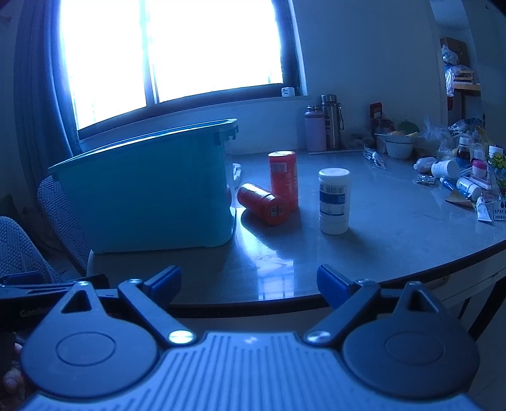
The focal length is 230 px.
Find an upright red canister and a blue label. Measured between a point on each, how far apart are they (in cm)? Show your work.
Upright red canister: at (283, 178), depth ≈ 40.4 cm
Blue label: at (334, 200), depth ≈ 31.8 cm
Difference in the image plane ≈ 7.4 cm
Depth difference = 40.4 − 31.8 = 8.6 cm
Total distance = √(difference in the image plane² + depth difference²) = √(7.4² + 8.6²) = 11.3 cm
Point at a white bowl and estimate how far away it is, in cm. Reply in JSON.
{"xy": [398, 147], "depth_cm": 68.7}
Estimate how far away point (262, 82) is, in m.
1.085
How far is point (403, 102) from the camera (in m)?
0.888
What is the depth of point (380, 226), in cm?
34.0
